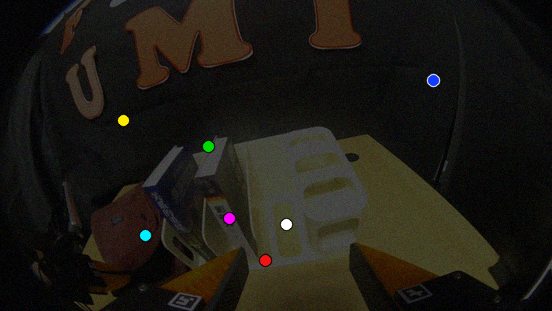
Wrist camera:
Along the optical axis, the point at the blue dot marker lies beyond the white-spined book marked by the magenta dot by 218 mm.
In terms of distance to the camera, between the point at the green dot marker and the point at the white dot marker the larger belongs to the point at the green dot marker.
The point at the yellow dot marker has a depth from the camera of 543 mm.
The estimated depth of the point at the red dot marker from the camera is 348 mm.
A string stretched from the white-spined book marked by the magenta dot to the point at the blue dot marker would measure 788 mm.
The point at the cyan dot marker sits 384 mm from the camera.
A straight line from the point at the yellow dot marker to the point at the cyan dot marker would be 441 mm long.
